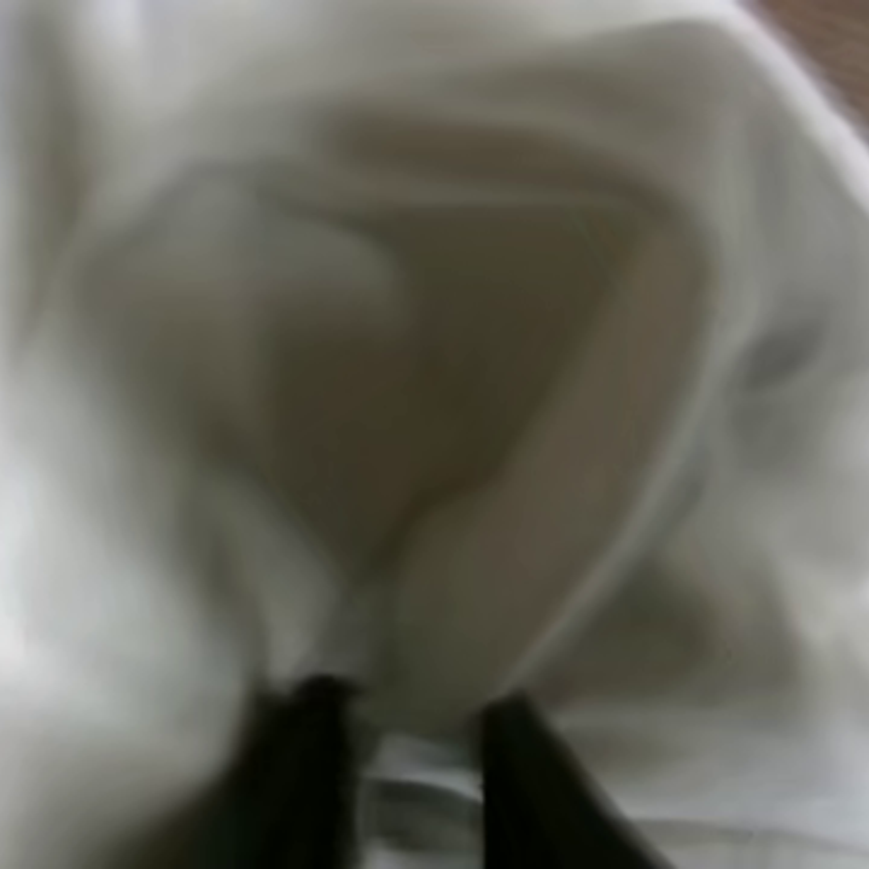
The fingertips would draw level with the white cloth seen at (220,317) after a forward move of 1.3 centimeters.
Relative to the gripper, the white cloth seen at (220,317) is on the left.
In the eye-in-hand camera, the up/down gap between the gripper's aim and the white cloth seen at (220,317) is 4.6 centimeters up.
